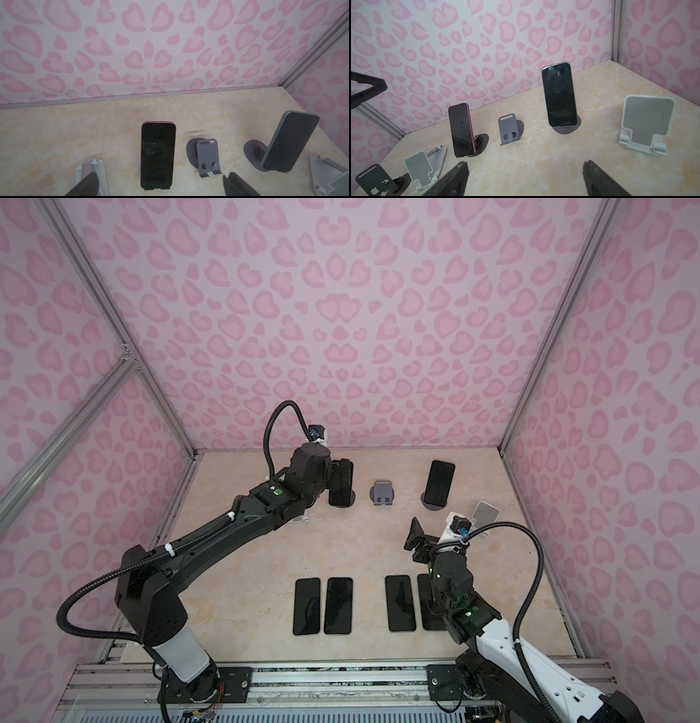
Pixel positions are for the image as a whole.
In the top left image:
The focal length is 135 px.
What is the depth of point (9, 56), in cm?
35.0
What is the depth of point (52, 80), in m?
0.420
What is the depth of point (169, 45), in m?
0.399
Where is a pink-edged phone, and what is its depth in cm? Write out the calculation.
Pixel: (158, 153)
Endpoints: (157, 188), (158, 121)
Size in the image = √((158 − 157)² + (188 − 121)²) = 67 px
Actual size ≈ 14.6 cm
Distance from the camera = focal length × actual size ÷ size in the image = 135 × 14.6 ÷ 67 = 29.4 cm
